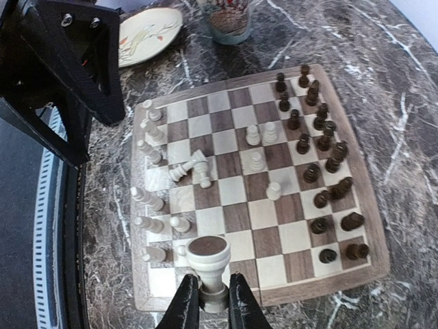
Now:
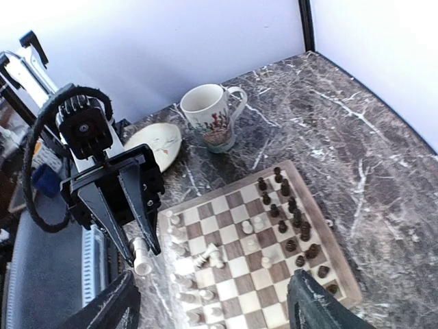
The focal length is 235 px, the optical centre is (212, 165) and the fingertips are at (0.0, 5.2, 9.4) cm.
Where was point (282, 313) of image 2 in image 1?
[284, 271]
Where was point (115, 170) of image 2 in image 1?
out of view
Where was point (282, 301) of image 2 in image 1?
[286, 253]
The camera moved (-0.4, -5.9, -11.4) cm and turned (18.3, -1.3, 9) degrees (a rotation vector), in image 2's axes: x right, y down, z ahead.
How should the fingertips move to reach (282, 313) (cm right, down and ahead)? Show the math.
Match in image 1: (284, 271)
Lens distortion: too large to triangulate
Depth ≈ 28.2 cm
Right of the camera ≈ 10.1 cm
Down from the camera ≈ 21.3 cm
From the fingertips = (right, down, depth) - fingertips = (10.1, 21.3, 28.2) - (0.0, 5.2, 9.4) = (10.1, 16.1, 18.8) cm
If I closed now, would that point be between the fingertips? no
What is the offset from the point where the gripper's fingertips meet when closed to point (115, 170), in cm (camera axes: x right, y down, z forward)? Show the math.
Match in image 1: out of view, so can't triangulate
Depth ≈ 20.2 cm
Right of the camera ≈ -8.9 cm
Down from the camera ≈ 0.5 cm
From the fingertips = (right, down, depth) - fingertips = (-8.9, 0.5, 20.2) - (0.0, 5.2, 9.4) = (-8.9, -4.7, 10.8) cm
If I closed now, would that point be between the fingertips? no
